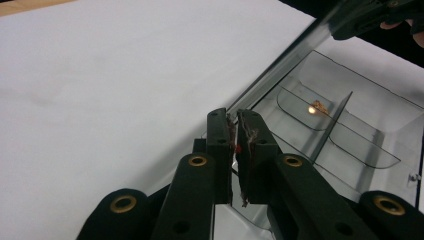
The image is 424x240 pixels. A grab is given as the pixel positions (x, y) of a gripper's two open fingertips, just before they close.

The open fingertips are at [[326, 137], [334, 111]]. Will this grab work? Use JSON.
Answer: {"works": false, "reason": "too_narrow"}

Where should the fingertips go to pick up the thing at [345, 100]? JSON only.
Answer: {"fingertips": [[318, 118], [341, 132]]}

